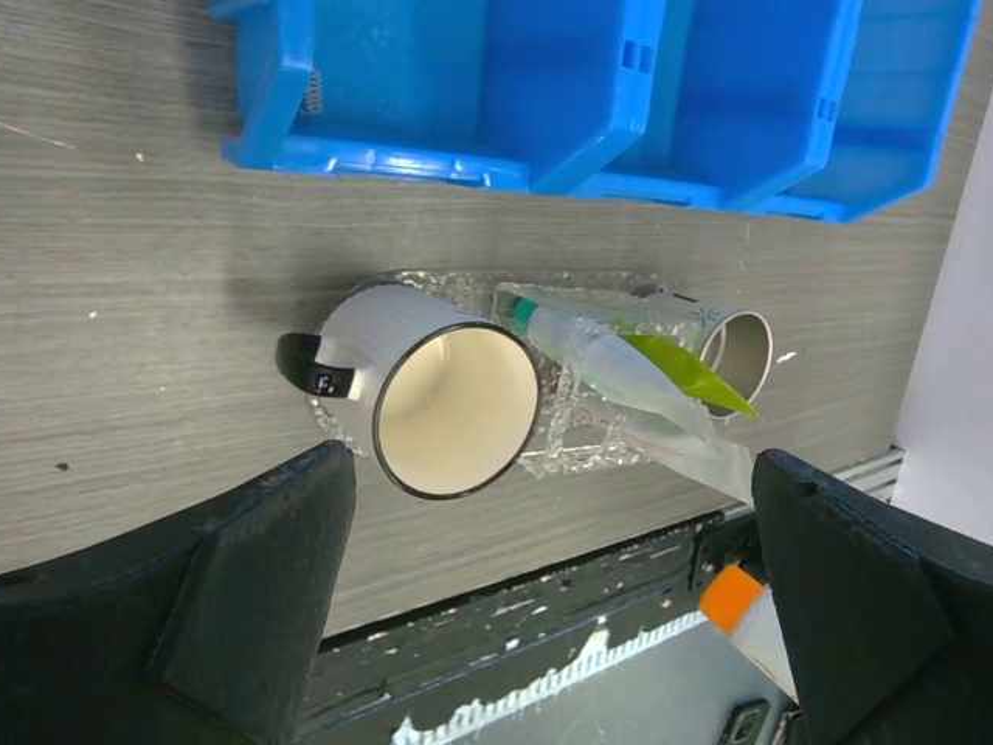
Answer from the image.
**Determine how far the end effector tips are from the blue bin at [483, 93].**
28.6 cm

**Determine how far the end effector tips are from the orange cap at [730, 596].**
18.9 cm

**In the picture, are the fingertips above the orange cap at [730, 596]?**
yes

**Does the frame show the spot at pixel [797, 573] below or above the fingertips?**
below

